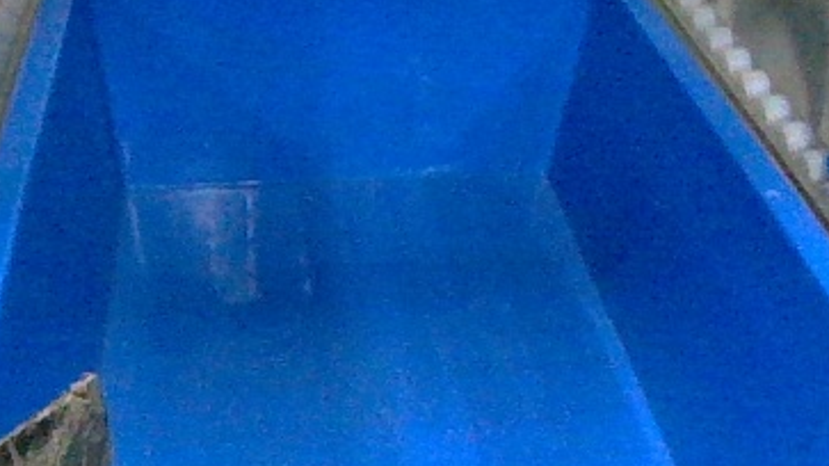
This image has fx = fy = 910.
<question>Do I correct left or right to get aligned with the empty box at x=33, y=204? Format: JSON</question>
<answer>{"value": "left"}</answer>
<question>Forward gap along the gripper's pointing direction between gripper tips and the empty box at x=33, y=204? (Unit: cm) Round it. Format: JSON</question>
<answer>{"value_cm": 28}</answer>
